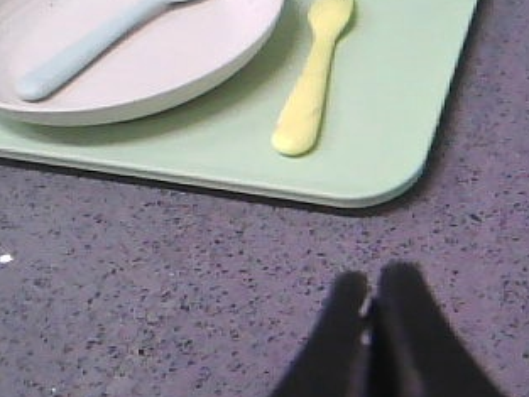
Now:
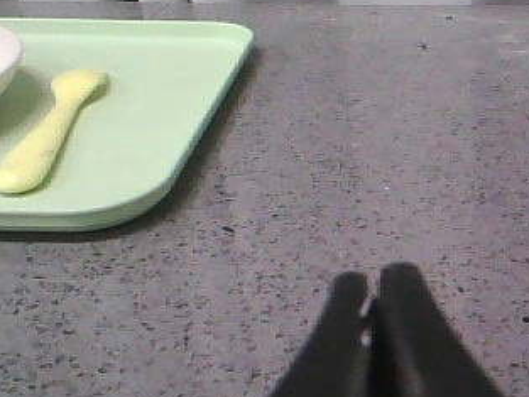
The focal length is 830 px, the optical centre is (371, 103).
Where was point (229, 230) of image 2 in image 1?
[475, 219]
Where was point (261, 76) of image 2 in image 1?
[497, 4]
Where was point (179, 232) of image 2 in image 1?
[432, 215]
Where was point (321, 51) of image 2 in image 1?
out of view
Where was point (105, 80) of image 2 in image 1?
[354, 5]
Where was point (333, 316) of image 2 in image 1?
on the gripper
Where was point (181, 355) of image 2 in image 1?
hidden
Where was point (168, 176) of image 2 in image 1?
[422, 160]
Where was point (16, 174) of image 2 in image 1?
[293, 136]
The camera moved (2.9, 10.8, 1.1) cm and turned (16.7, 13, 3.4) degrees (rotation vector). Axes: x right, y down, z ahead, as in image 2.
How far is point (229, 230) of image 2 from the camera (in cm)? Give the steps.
In image 1: (475, 219)
Lens distortion: small
With the camera's turn undone = (475, 219) rotated by (-16.7, -13, -3.4) degrees = (300, 483)
Parallax in y = 483 − 230 = 253 px
Pixels from centre = 483 − 103 = 380 px
Depth = (focal length × move down − pixels from centre × move ahead) / parallax = (830 × 10.8 − 380 × 1.1) / 253 = (8964 − 418) / 253 = 8546 / 253 = 33.8 cm
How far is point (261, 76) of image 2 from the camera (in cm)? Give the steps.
In image 1: (497, 4)
Lens distortion: small
With the camera's turn undone = (497, 4) rotated by (-16.7, -13, -3.4) degrees = (308, 247)
Parallax in y = 247 − 76 = 171 px
Pixels from centre = 247 − 103 = 144 px
Depth = (focal length × move down − pixels from centre × move ahead) / parallax = (830 × 10.8 − 144 × 1.1) / 171 = (8964 − 158.4) / 171 = 8805.6 / 171 = 51.5 cm
